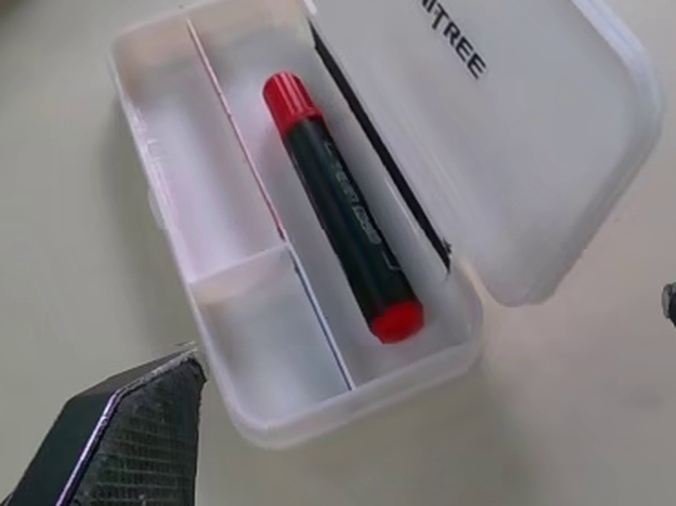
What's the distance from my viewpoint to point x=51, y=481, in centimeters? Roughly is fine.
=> 7
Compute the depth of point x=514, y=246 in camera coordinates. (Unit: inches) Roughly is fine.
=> 8
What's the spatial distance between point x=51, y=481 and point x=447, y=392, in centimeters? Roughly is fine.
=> 17
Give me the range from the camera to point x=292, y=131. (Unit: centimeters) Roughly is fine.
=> 27
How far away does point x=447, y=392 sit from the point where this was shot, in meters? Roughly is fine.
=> 0.22
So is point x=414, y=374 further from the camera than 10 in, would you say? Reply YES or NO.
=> NO
